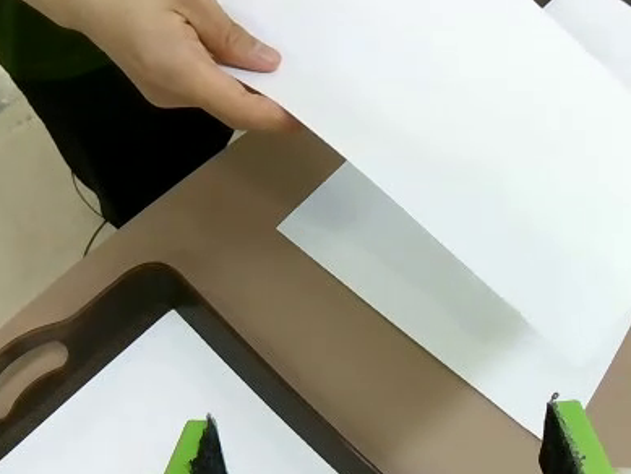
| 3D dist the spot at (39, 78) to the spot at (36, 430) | 398 millimeters |
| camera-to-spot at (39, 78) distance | 598 millimeters |
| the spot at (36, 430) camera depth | 385 millimeters |
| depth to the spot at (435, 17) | 345 millimeters |
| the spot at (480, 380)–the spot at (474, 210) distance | 196 millimeters |
